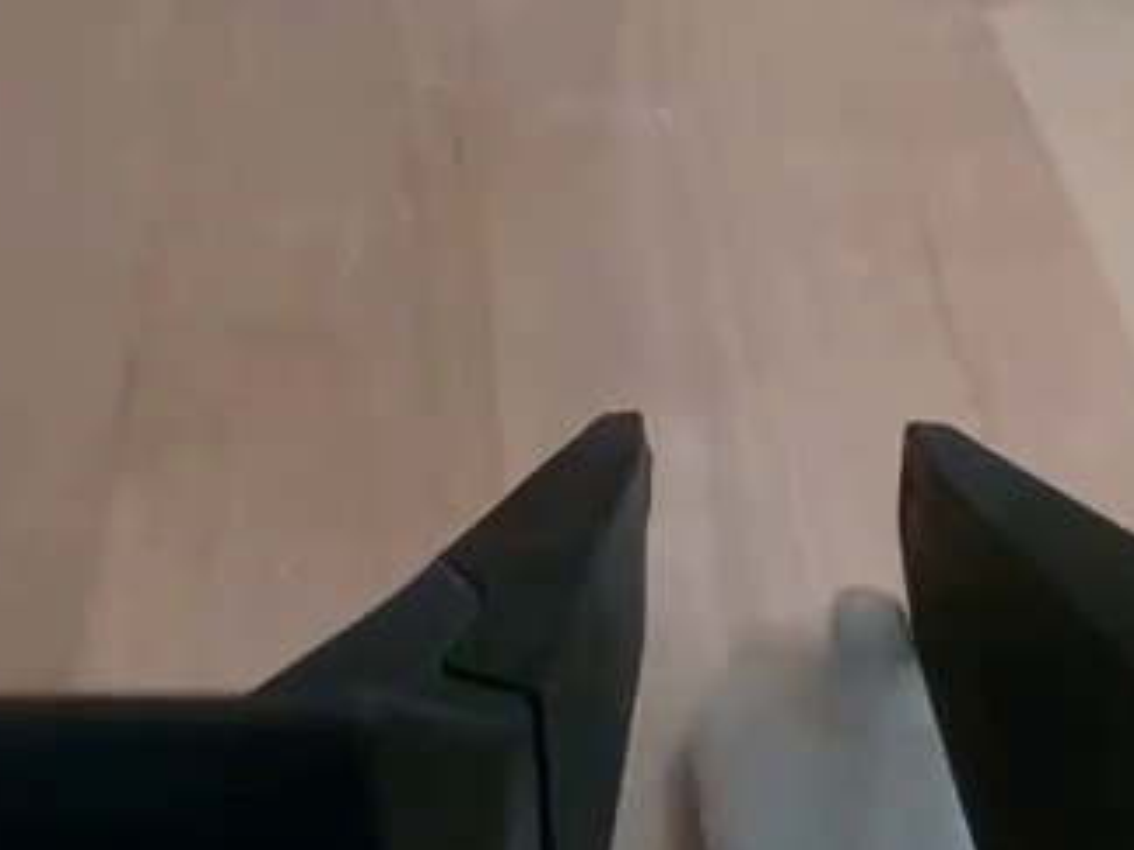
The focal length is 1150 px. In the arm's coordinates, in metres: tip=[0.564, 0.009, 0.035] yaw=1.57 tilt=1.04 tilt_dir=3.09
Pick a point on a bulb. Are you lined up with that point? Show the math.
Bulb: at (831, 750)
Spot straight below the gripper: (736, 611)
Offset right in the image ≈ 0.010 m
Offset up in the image ≈ -0.016 m
Image right, in the arm's axes = (cos(yaw), sin(yaw)) = (cos(1.57), sin(1.57)) = (0.001, 1.000)
Image up, in the arm's axes = (-sin(yaw), cos(yaw)) = (-1.000, 0.001)
Move = offset right × image right + offset up × image up = 0.010 × (0.001, 1.000) + (-0.016) × (-1.000, 0.001) = (0.016, 0.010) m
Goal = tip + move = (0.564, 0.009) + (0.016, 0.010) = (0.580, 0.019) m
Length of the move = √(0.016² + 0.010²) = 0.019 m
Lined up (within 0.02 m)? 0.019 < 0.02, so yes
